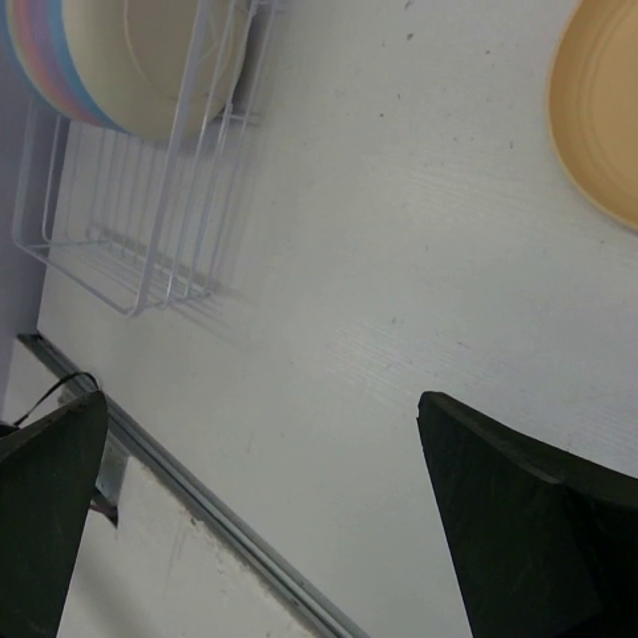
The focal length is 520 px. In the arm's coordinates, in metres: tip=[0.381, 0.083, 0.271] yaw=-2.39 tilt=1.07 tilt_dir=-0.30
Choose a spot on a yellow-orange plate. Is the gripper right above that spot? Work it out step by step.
Yellow-orange plate: pixel (633, 120)
Where the gripper would land: (542, 360)
Offset right in the image ≈ 0.057 m
Offset up in the image ≈ 0.149 m
Image right, in the arm's axes = (cos(yaw), sin(yaw)) = (cos(-2.39), sin(-2.39)) = (-0.731, -0.683)
Image up, in the arm's axes = (-sin(yaw), cos(yaw)) = (0.683, -0.731)
Move = offset right × image right + offset up × image up = 0.057 × (-0.731, -0.683) + 0.149 × (0.683, -0.731) = (0.060, -0.148) m
New position = tip + move = (0.381, 0.083) + (0.060, -0.148) = (0.441, -0.065) m
Distance to move = √(0.060² + (-0.148)²) = 0.160 m
Lined up (within 0.02 m)? 0.160 ≥ 0.02, so no
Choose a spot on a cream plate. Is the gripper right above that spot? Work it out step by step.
Cream plate: pixel (154, 67)
Where the gripper would land: (542, 360)
Offset right in the image ≈ -0.261 m
Offset up in the image ≈ 0.249 m
Image right, in the arm's axes = (cos(yaw), sin(yaw)) = (cos(-2.39), sin(-2.39)) = (-0.731, -0.683)
Image up, in the arm's axes = (-sin(yaw), cos(yaw)) = (0.683, -0.731)
Move = offset right × image right + offset up × image up = -0.261 × (-0.731, -0.683) + 0.249 × (0.683, -0.731) = (0.361, -0.004) m
New position = tip + move = (0.381, 0.083) + (0.361, -0.004) = (0.742, 0.079) m
Distance to move = √(0.361² + (-0.004)²) = 0.361 m
Lined up (within 0.02 m)? 0.361 ≥ 0.02, so no
